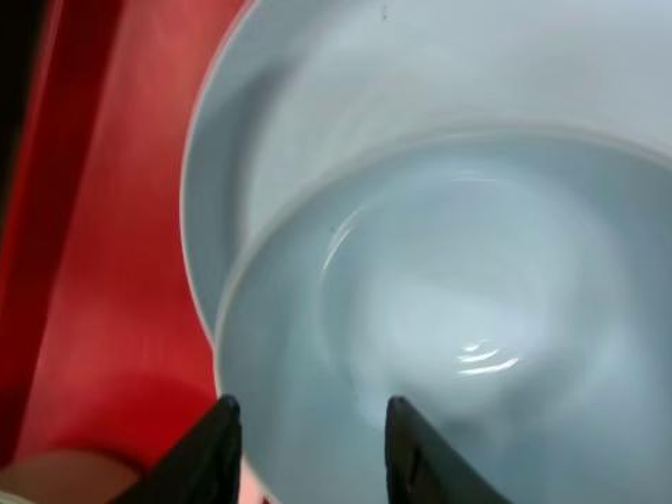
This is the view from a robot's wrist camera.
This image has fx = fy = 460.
Suppose the red tray located at (94, 375) gets bumped leftward in the photo. Does that move it toward the centre?

no

In photo terms, if a rope tied to the light-blue bowl located at (510, 279) is pulled leftwards, does the light-blue bowl located at (510, 279) move toward the centre or away from the centre?

toward the centre

If the light-blue bowl located at (510, 279) swapped spots with whatever lies at the centre of the frame, would the light-blue bowl located at (510, 279) head right or left?

left

